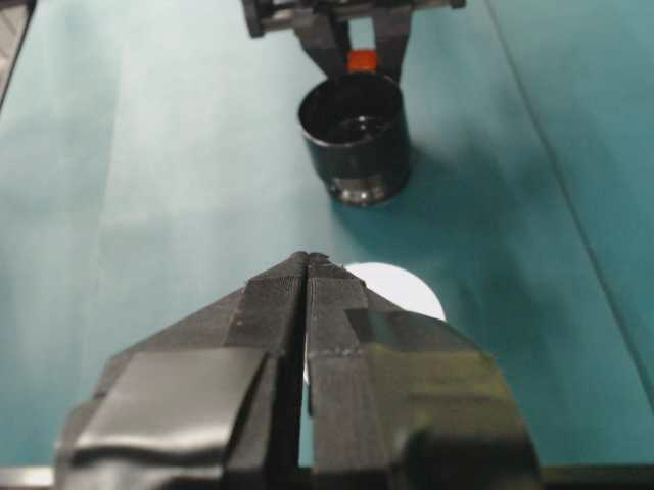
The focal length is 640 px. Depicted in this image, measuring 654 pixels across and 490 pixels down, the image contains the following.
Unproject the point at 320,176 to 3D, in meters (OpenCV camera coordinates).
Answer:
(-0.013, -0.066, 0.425)

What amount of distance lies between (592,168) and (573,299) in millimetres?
111

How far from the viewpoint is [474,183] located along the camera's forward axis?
1.492 feet

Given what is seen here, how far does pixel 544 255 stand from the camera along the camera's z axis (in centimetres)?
41.1

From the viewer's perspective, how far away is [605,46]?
0.51 metres

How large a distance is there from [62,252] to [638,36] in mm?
486

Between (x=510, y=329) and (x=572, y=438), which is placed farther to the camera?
(x=510, y=329)

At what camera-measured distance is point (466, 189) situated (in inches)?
17.82

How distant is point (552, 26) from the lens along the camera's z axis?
0.54 meters

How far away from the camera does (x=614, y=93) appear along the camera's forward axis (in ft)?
1.59

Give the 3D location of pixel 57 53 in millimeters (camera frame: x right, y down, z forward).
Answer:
(-280, -220, 628)

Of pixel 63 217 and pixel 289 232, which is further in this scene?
pixel 63 217

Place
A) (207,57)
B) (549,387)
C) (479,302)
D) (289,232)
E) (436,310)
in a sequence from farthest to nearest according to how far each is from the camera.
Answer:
(207,57)
(289,232)
(479,302)
(549,387)
(436,310)

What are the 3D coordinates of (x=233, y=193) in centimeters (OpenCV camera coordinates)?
(-8.1, -6.2, 48.6)

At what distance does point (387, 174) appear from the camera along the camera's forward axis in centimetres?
41.5

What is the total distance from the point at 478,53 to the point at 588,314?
260mm

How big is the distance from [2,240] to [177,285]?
0.16 metres

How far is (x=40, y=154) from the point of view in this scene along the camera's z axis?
54.5cm

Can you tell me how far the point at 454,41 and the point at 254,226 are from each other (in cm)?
24.5

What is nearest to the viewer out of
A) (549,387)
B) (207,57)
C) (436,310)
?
(436,310)

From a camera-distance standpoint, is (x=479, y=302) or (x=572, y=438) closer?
(x=572, y=438)

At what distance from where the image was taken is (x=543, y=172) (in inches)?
17.73

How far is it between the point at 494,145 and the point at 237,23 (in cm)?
29.2
